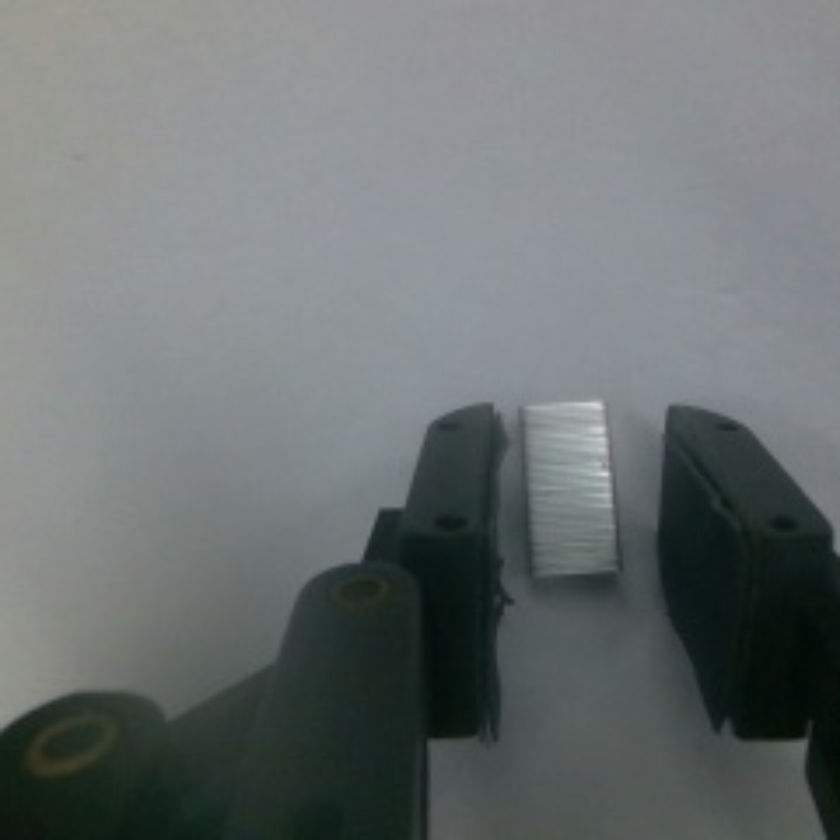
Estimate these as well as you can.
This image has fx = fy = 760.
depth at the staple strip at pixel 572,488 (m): 0.11
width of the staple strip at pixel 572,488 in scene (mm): 13
